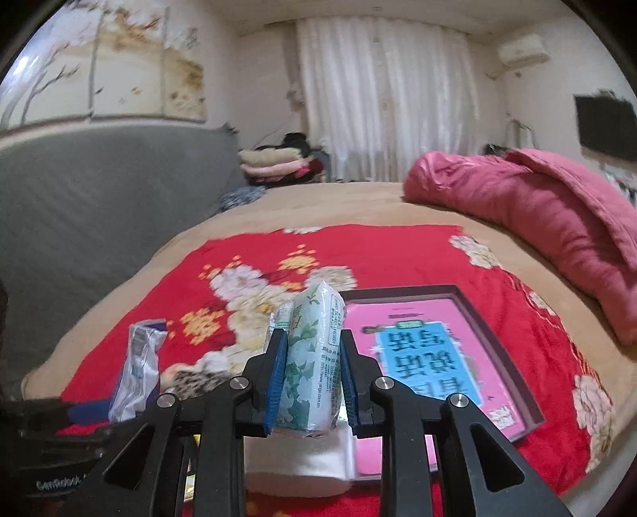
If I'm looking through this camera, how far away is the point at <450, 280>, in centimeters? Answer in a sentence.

The distance from the camera to the point at <450, 280> is 47 cm.

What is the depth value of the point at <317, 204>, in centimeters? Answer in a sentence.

The range from the camera to the point at <317, 204> is 118 cm.

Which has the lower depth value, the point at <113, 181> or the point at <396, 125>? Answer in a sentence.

From the camera's viewpoint, the closer of the point at <113, 181> and the point at <396, 125> is the point at <113, 181>.

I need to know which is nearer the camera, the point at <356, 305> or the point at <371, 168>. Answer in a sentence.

The nearer to the camera, of the point at <356, 305> and the point at <371, 168>, is the point at <356, 305>.

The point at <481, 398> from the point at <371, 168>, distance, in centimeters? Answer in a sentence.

The segment joining the point at <481, 398> and the point at <371, 168> has a length of 286 cm.

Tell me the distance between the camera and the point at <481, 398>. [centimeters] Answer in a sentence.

The point at <481, 398> appears at a camera distance of 22 cm.

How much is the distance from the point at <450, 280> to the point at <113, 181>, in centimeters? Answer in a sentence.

A string stretched from the point at <450, 280> to the point at <113, 181> would measure 108 cm.

